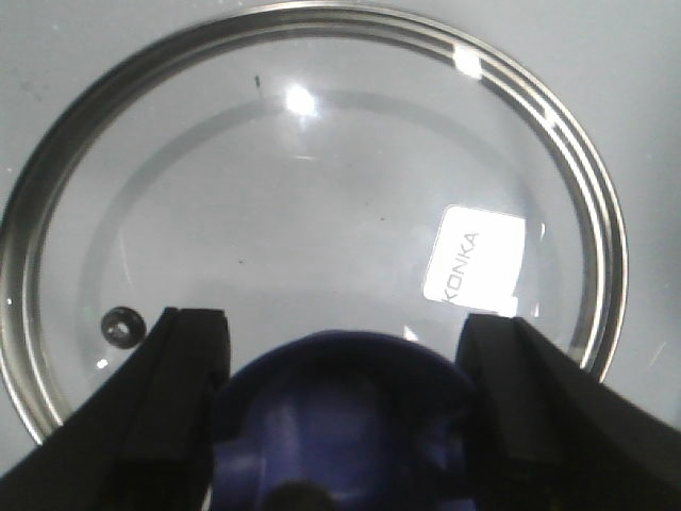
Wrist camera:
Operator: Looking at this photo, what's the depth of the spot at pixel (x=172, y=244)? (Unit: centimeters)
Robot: 17.0 centimetres
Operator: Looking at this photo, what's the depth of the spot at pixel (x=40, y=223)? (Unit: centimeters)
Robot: 15.8 centimetres
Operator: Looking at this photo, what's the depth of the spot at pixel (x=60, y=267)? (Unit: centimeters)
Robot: 17.0 centimetres
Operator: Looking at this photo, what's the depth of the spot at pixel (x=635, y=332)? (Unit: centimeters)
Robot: 19.0 centimetres
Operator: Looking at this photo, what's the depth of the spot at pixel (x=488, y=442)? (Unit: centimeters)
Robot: 8.2 centimetres
